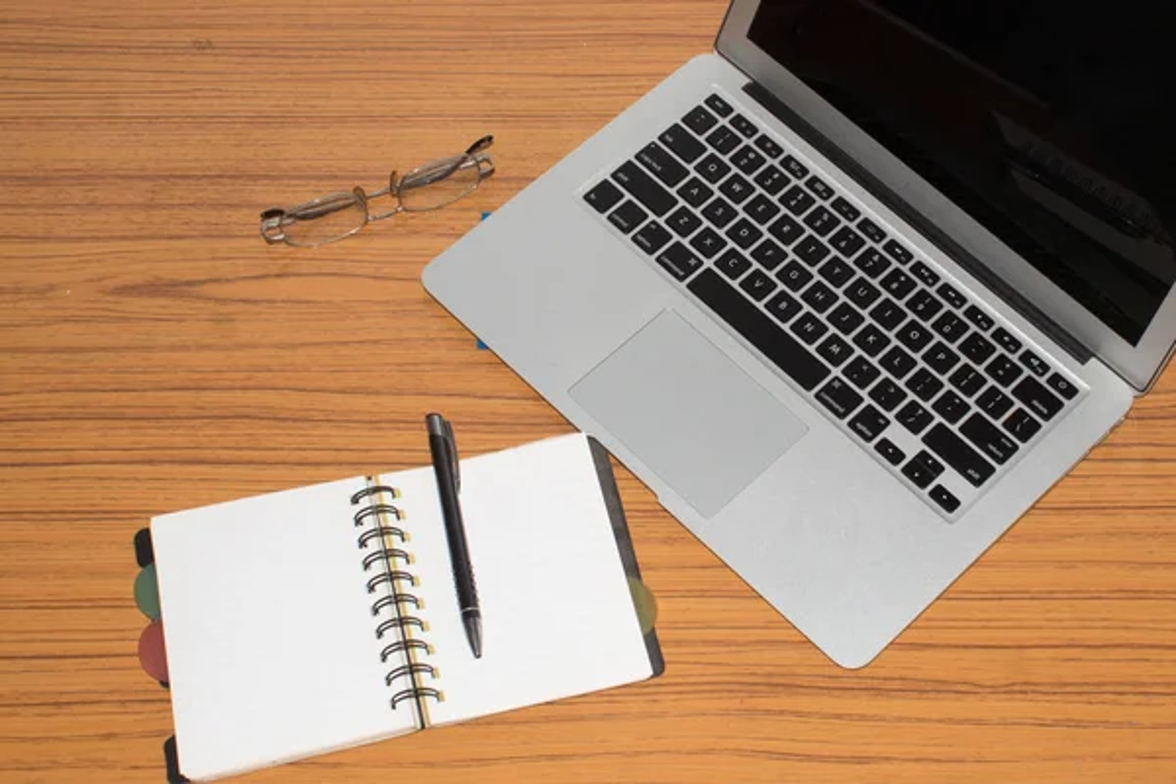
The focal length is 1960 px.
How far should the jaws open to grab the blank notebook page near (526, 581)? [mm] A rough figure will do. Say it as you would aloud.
one hundred ten millimetres
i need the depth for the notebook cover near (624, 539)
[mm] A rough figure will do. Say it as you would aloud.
one thousand sixty-seven millimetres
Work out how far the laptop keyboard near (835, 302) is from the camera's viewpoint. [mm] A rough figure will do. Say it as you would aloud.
one thousand one hundred five millimetres
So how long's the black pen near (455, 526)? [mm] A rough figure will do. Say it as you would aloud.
one hundred thirty-three millimetres
